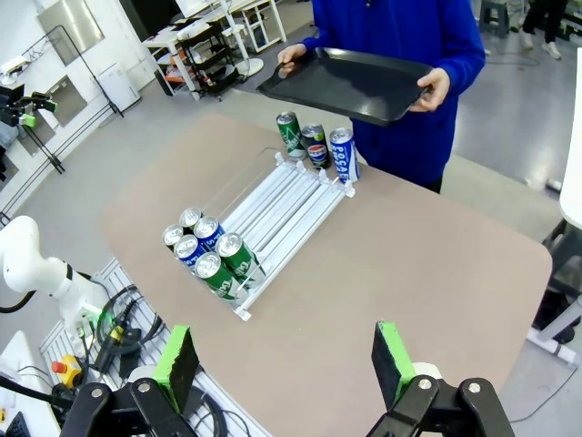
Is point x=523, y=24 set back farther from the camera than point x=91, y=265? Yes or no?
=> yes
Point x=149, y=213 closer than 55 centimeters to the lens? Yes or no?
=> no
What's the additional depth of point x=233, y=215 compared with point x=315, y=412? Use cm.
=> around 30.7 centimeters
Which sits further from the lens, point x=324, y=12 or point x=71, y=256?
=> point x=71, y=256
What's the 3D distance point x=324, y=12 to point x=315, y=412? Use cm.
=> around 96.2 centimeters
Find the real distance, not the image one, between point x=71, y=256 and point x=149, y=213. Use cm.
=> around 197.3 centimeters
